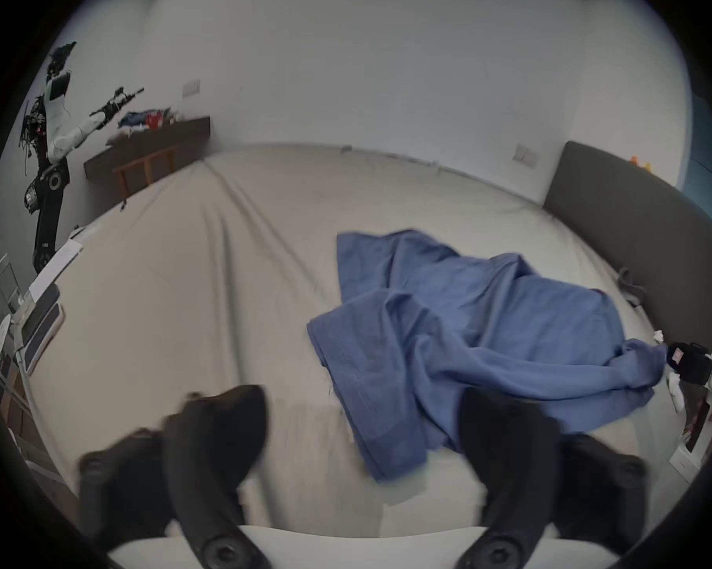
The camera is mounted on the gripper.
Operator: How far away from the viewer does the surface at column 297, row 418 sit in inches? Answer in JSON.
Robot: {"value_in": 6.3}
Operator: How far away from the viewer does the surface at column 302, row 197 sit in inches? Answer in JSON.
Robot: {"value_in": 19.0}
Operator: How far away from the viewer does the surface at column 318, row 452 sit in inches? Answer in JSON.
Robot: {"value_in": 5.6}
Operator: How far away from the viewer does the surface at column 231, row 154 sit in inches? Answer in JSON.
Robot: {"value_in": 34.9}
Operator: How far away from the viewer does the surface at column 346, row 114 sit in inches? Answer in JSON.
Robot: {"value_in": 38.9}
